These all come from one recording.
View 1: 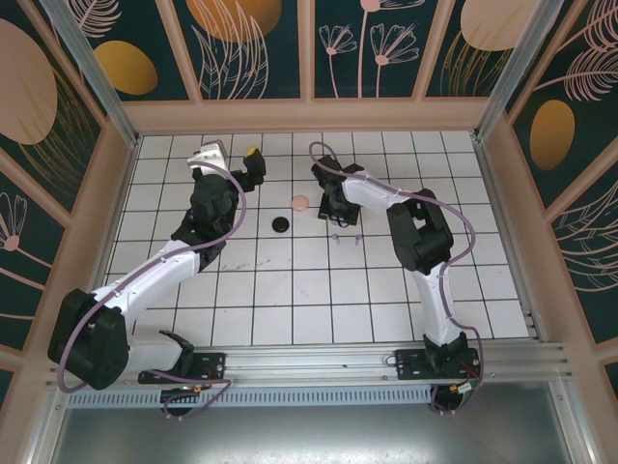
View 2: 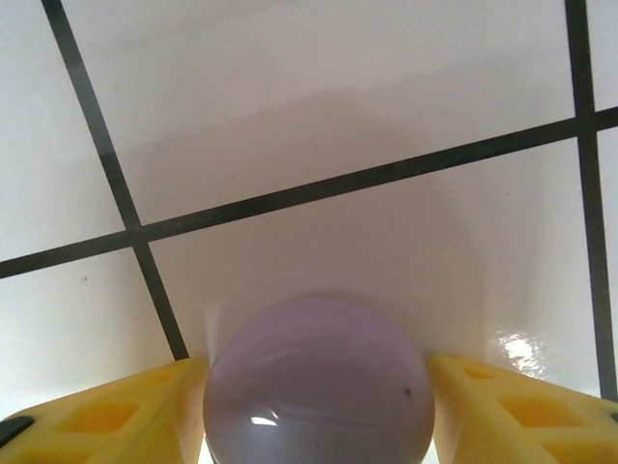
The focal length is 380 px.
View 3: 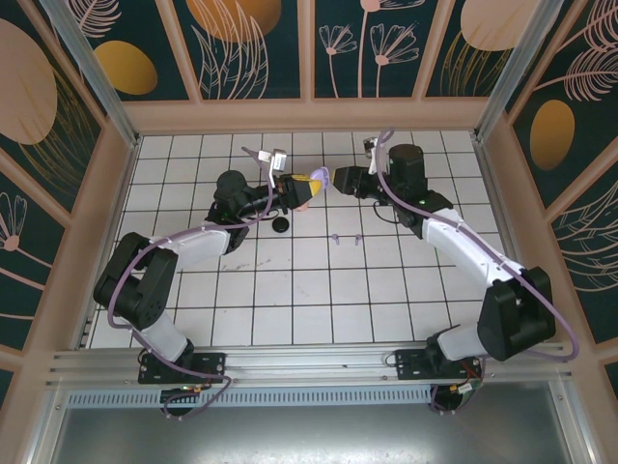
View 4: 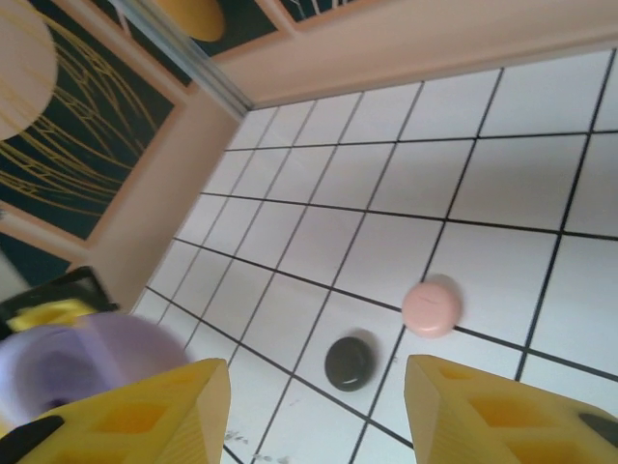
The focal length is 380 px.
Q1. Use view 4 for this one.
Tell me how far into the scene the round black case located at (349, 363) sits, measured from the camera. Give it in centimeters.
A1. 34.6 centimeters

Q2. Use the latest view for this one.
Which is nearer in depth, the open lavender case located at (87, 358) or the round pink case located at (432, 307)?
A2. the open lavender case

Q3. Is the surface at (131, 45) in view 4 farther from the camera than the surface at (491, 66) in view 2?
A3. yes

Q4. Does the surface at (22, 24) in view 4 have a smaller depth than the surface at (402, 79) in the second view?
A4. no

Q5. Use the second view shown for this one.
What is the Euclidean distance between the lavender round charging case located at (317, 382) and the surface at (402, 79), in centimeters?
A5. 6.4 centimeters

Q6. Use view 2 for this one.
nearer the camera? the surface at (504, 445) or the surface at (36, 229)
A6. the surface at (504, 445)

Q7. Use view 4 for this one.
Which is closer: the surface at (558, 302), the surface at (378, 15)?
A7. the surface at (558, 302)

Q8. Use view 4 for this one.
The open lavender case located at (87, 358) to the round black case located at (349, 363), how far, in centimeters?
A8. 28.2 centimeters

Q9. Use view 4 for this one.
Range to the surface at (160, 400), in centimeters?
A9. 7.0 centimeters

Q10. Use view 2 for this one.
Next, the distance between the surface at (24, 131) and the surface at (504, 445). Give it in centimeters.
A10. 11.1 centimeters

